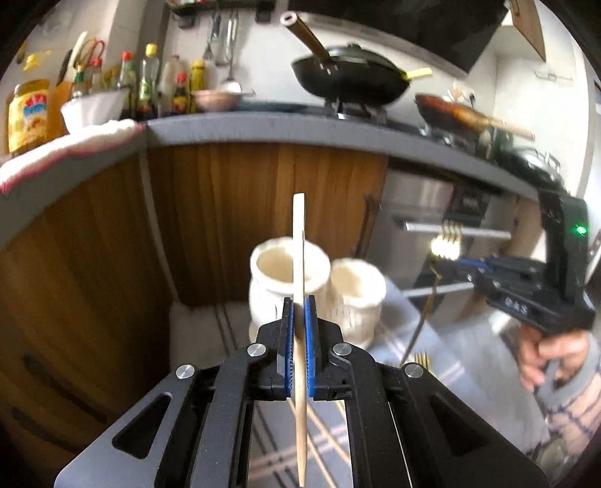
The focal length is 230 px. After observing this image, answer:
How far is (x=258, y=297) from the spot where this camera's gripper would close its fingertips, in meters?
0.117

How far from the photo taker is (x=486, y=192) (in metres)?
0.490

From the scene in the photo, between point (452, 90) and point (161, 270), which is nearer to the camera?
point (161, 270)

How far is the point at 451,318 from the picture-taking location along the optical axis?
818mm

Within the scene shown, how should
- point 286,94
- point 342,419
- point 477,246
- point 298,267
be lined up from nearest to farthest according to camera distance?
point 298,267
point 342,419
point 477,246
point 286,94

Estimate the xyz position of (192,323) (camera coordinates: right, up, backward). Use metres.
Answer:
(-0.174, -0.120, -0.328)

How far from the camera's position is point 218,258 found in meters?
0.482

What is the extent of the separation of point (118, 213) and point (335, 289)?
34.0cm

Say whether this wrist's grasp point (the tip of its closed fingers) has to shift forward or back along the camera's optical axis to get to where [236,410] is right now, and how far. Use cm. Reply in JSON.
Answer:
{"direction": "back", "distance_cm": 8.1}

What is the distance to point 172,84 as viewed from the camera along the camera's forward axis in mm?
554

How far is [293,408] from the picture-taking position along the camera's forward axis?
236mm

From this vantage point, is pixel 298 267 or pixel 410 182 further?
pixel 410 182

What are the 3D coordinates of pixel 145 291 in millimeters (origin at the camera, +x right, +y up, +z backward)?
(-301, -84, -369)

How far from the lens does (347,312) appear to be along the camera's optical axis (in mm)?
259

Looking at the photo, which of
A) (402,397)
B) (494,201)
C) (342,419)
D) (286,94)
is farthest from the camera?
(286,94)

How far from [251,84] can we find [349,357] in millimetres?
963

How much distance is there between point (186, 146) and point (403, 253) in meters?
0.546

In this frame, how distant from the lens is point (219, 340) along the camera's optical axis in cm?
31.0

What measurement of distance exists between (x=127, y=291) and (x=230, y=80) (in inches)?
32.15

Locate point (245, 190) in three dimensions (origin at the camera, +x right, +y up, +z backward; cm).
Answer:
(-10.2, 10.5, -40.8)

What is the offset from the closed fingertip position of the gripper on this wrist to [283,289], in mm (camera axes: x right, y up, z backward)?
(-17, -3, -81)

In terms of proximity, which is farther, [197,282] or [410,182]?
[197,282]

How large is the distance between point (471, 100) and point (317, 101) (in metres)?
0.875

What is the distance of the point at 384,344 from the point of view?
334mm

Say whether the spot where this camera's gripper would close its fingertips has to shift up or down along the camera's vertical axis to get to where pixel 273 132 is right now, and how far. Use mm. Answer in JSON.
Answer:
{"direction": "up", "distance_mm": 217}

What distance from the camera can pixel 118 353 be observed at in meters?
0.240

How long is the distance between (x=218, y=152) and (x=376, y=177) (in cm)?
30.3
